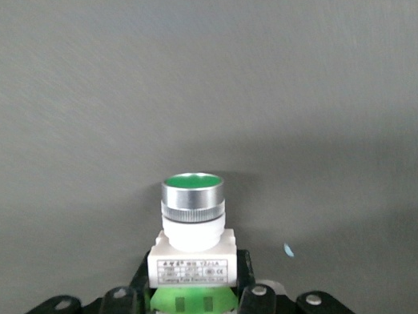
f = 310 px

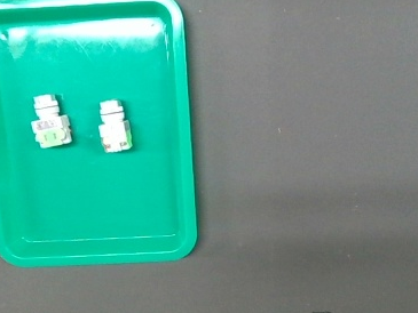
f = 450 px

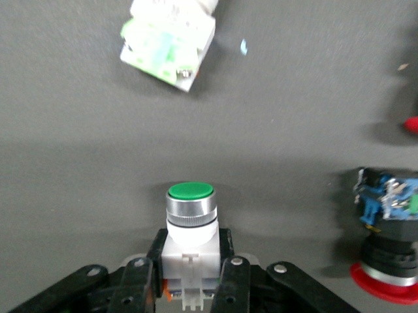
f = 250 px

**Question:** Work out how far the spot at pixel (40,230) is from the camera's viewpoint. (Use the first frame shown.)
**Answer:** Roughly 17 cm.

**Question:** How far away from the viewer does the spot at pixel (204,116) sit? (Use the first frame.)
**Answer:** Roughly 16 cm.

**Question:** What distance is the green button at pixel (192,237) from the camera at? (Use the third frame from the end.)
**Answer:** Roughly 13 cm.

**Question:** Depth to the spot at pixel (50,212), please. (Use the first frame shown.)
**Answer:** Roughly 17 cm.

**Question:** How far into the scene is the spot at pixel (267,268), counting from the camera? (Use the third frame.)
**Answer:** Roughly 11 cm.

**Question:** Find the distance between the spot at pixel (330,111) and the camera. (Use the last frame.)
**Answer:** Roughly 15 cm.

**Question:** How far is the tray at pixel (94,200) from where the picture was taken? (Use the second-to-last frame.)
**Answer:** Roughly 59 cm.

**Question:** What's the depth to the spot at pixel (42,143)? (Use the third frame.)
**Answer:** Roughly 15 cm.

